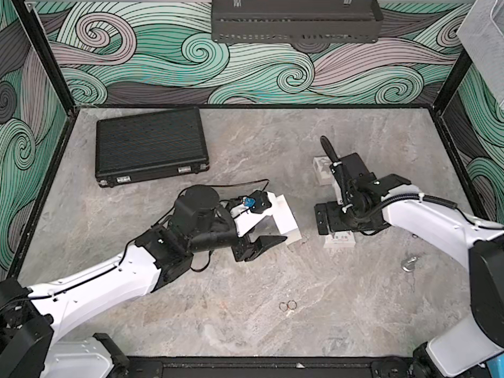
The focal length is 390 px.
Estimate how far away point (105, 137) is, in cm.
108.1
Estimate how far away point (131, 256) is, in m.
0.57
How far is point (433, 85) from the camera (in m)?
1.22
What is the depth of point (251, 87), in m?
1.22
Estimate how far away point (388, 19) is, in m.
1.06
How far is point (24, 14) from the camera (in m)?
1.00
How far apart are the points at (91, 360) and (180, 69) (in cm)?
80.6
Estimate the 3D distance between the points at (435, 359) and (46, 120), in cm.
110.8
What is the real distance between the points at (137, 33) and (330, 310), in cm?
85.1
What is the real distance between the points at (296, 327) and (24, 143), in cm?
81.9
